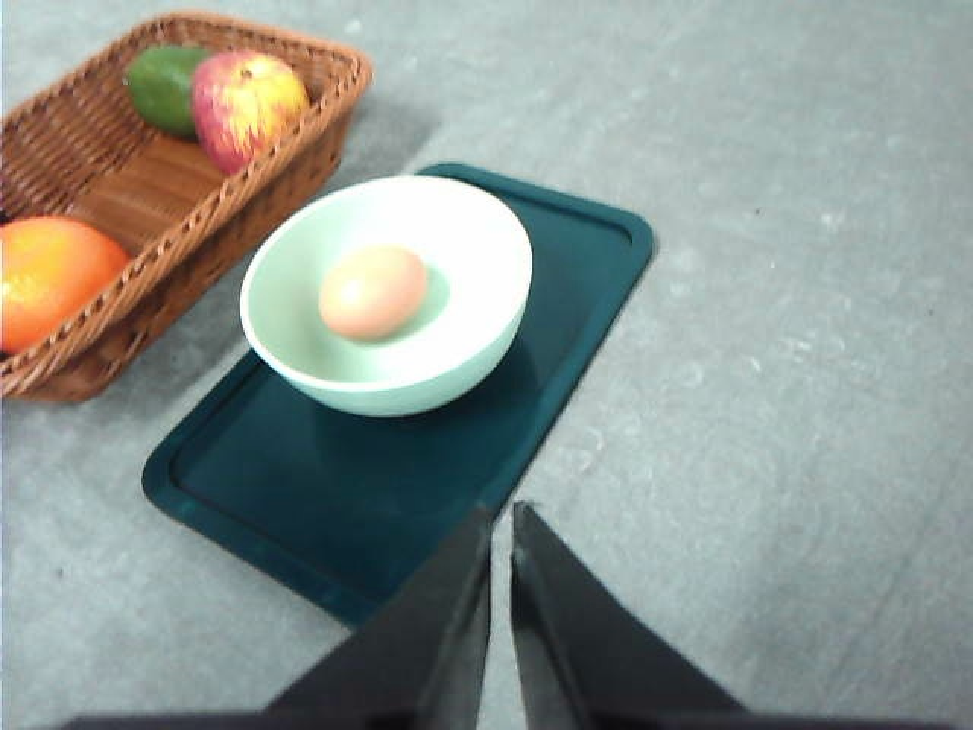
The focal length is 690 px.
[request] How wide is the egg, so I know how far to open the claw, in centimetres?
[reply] ~5.4 cm
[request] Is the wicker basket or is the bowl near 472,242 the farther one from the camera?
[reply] The wicker basket
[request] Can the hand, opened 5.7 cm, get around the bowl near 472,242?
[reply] No
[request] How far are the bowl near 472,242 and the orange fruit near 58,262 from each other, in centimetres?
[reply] ~20.1 cm
